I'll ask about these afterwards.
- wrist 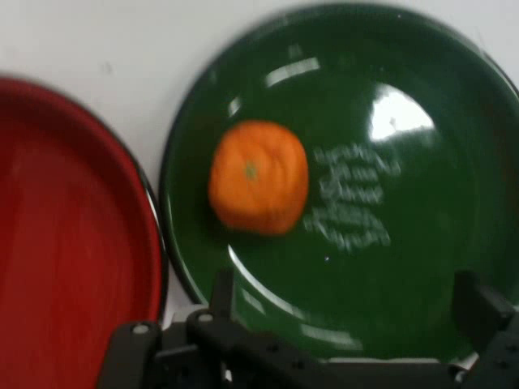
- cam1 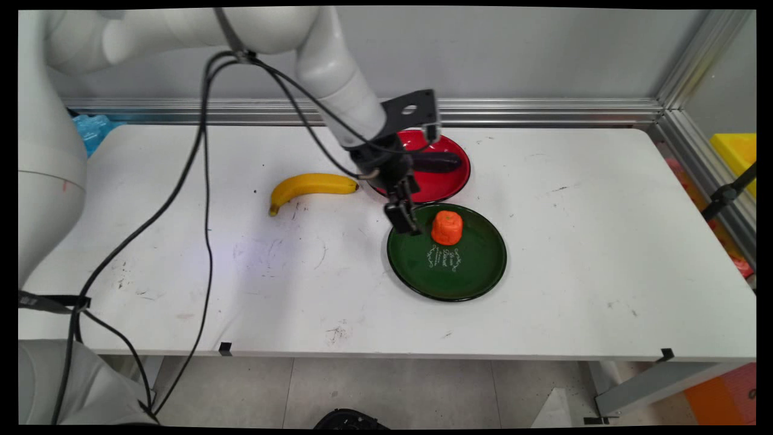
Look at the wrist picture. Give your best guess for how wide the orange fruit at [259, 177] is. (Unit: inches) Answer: 2.3 inches.
